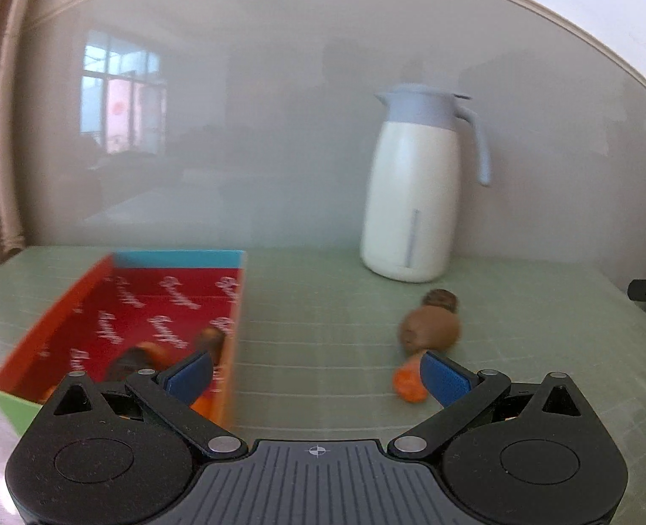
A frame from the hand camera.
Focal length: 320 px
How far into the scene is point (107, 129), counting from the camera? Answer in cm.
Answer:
The depth is 43.6 centimeters.
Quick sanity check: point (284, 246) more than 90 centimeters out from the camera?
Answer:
nope
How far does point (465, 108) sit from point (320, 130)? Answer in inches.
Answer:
About 8.7 inches, straight-line.
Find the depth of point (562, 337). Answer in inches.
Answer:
Estimated at 11.9 inches.
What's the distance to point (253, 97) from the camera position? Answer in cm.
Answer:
The depth is 43.9 centimeters.
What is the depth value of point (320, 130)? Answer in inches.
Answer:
Depth: 18.2 inches.
